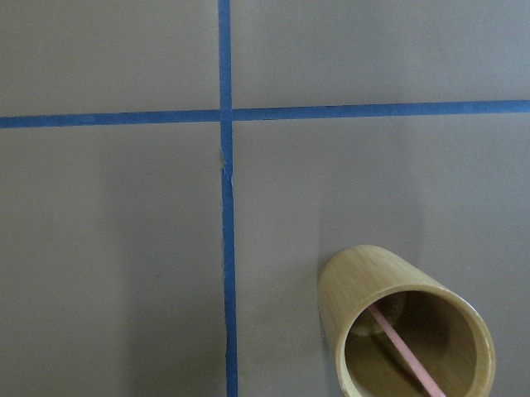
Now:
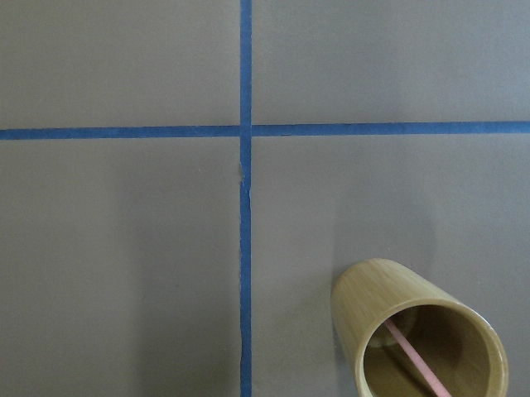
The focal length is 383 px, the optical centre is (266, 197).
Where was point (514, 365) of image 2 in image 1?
[505, 352]
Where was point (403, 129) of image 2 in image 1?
[389, 110]
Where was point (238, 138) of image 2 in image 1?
[218, 123]
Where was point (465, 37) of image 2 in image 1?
[453, 13]
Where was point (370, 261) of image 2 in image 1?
[356, 248]
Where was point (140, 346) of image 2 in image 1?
[122, 339]
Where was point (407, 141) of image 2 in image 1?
[393, 123]
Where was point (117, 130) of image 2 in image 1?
[92, 116]
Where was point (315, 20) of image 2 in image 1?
out of view
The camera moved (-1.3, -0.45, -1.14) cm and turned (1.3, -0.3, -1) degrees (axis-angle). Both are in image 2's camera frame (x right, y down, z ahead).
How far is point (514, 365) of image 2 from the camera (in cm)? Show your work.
Match in image 1: (505, 352)
Lens distortion: small
Corrected for the turn = (505, 352) rotated by (-1.3, 0.3, 1) degrees = (507, 367)
Disparity in x = 507 - 514 = -7 px, too small to triangulate
Depth ≈ 33.5 cm
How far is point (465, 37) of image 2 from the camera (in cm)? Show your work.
Match in image 1: (453, 13)
Lens distortion: small
Corrected for the turn = (453, 13) rotated by (-1.3, 0.3, 1) degrees = (457, 26)
Disparity in y = 26 - 37 = -11 px
Pixels from centre = 26 - 197 = -171 px
Depth = (focal length · move down - pixels from centre · move ahead) / disparity = (383 · (-0.45) - (-171) · (-1.14)) / (-11) = (-172.35 - 194.94) / (-11) = -367.29 / (-11) = 33.4 cm
